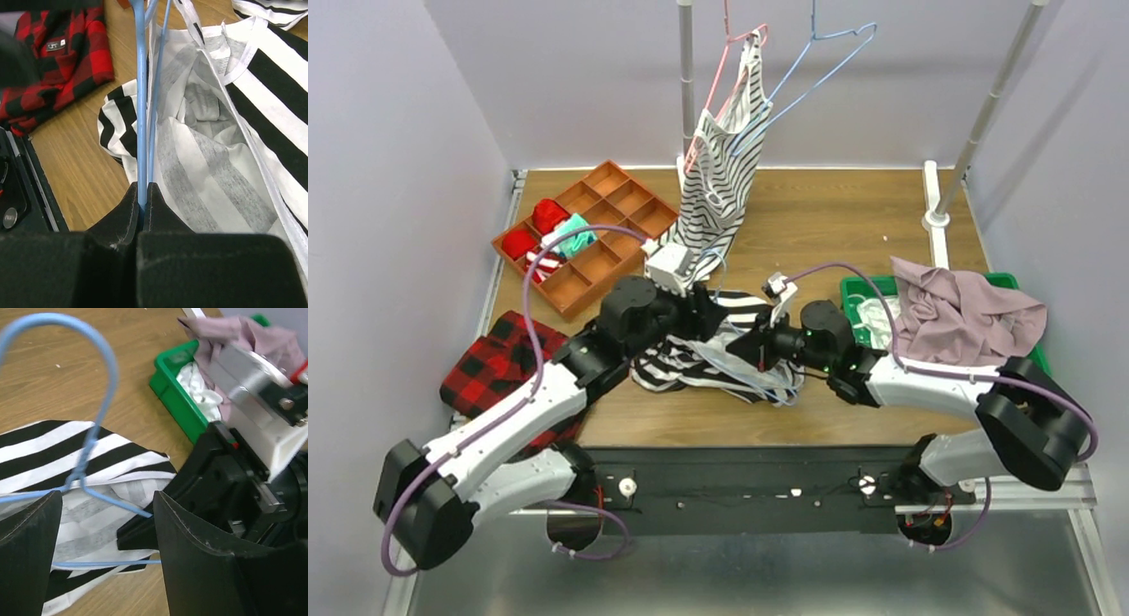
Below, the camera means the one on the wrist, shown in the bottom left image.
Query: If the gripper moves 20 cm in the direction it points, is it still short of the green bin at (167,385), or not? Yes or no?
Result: Yes
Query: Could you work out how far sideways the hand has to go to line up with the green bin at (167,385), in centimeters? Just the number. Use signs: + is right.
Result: 8.9
